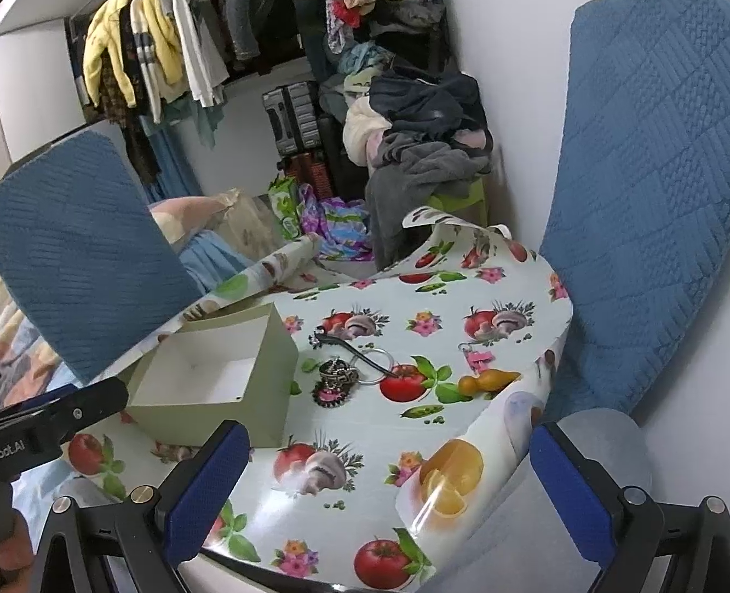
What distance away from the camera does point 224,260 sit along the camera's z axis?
81.6 cm

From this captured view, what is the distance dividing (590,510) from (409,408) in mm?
369

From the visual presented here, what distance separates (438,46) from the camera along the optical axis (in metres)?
1.245

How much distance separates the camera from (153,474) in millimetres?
397

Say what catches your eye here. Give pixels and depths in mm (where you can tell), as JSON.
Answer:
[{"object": "grey-trousered knee", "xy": [527, 563], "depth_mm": 157}, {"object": "box wall", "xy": [275, 366], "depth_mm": 441}, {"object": "hanging clothes", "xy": [149, 49]}]

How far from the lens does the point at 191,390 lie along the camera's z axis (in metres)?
0.524

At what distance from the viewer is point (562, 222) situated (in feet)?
1.524

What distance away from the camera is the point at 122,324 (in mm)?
485

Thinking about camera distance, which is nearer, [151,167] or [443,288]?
[443,288]

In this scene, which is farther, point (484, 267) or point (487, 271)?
point (484, 267)

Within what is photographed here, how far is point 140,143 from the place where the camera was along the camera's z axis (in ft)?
4.764

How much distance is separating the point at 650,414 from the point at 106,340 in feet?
2.755

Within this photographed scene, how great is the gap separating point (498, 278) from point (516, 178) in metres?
0.503

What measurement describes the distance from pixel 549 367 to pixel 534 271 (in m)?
0.231

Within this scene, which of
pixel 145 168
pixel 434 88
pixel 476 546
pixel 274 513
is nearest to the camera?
pixel 476 546

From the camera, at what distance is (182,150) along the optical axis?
7.356 feet

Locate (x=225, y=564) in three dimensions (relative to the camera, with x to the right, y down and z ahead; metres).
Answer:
(-0.186, 0.331, 0.299)

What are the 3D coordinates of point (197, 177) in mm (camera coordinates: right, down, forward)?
(-1378, -1000, 2408)
